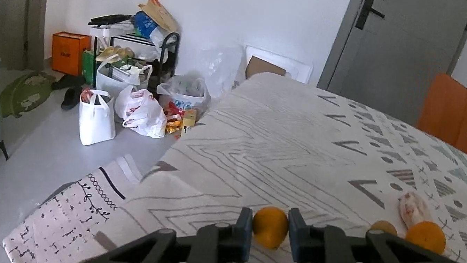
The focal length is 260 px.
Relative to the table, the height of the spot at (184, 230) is 0.000 m.
